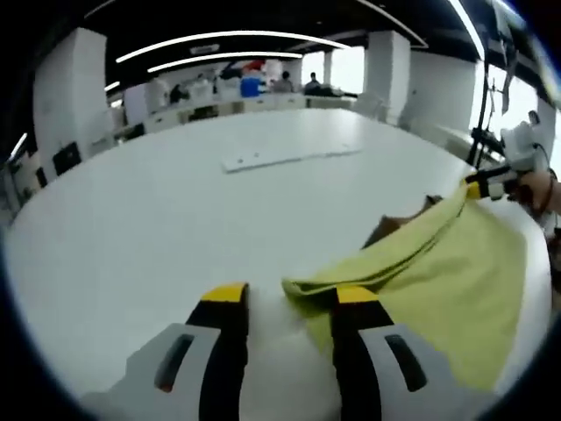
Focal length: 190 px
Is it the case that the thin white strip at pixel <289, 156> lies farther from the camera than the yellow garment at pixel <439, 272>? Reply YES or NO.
YES
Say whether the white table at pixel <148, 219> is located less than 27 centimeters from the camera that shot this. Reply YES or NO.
YES
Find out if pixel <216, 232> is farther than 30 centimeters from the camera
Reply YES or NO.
NO
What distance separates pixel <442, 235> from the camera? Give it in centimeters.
14.4 centimeters
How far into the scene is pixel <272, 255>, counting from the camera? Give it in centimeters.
14.6 centimeters
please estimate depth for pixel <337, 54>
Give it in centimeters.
428.9 centimeters
